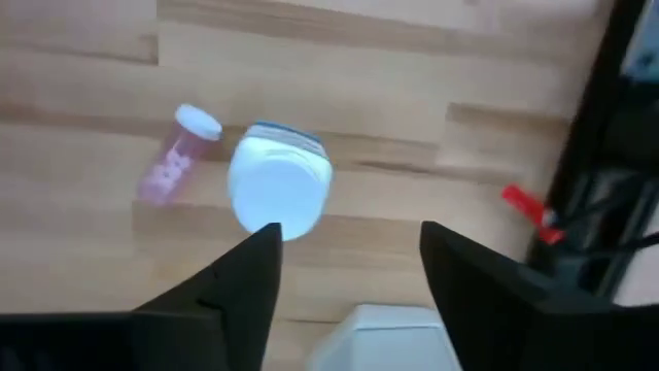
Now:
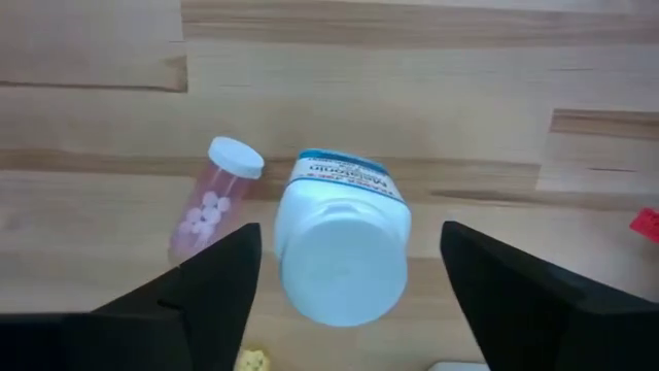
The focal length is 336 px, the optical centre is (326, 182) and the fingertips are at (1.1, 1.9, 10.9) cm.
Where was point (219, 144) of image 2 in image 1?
[184, 111]
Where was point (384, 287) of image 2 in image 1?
[304, 208]
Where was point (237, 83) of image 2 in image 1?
[201, 62]
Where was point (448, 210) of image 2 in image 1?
[368, 177]
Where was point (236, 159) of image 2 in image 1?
[199, 124]
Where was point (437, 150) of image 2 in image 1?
[361, 128]
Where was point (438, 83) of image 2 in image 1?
[364, 76]
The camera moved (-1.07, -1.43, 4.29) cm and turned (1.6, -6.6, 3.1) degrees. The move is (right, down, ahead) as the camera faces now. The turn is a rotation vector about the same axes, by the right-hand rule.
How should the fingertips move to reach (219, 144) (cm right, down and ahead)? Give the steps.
Match in image 1: (184, 111)
Lens distortion: small, but there's too little parallax to triangulate reliably
Depth by eye ≈ 16.6 cm
Right of the camera = (x - centre x) × depth / focal length = (219 - 326) × 16.6 / 336 = -5.3 cm
Down from the camera = (y - centre y) × depth / focal length = (144 - 182) × 16.6 / 336 = -1.9 cm
Offset = (right, down, depth) - fingertips = (-5.3, -1.9, 16.6) - (1.1, 1.9, 10.9) = (-6.4, -3.8, 5.7) cm
Between the fingers? no
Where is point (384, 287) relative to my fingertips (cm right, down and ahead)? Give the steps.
Match in image 1: (304, 208)
Lens distortion: small
Corrected for the turn = (304, 208) rotated by (-1.6, 6.6, -3.1) degrees = (344, 218)
Parallax in y = 218 - 287 = -69 px
Pixels from centre = 218 - 182 = 36 px
Depth = (focal length × move down - pixels from centre × move ahead) / parallax = (336 × (-1.43) - 36 × 4.29) / (-69) = (-480.48 - 154.44) / (-69) = -634.92 / (-69) = 9.2 cm
Right of the camera = (x - centre x) × depth / focal length = (384 - 326) × 9.2 / 336 = 1.6 cm
Down from the camera = (y - centre y) × depth / focal length = (287 - 182) × 9.2 / 336 = 2.9 cm
Offset = (right, down, depth) - fingertips = (1.6, 2.9, 9.2) - (1.1, 1.9, 10.9) = (0.5, 1.0, -1.7) cm
Between the fingers? yes
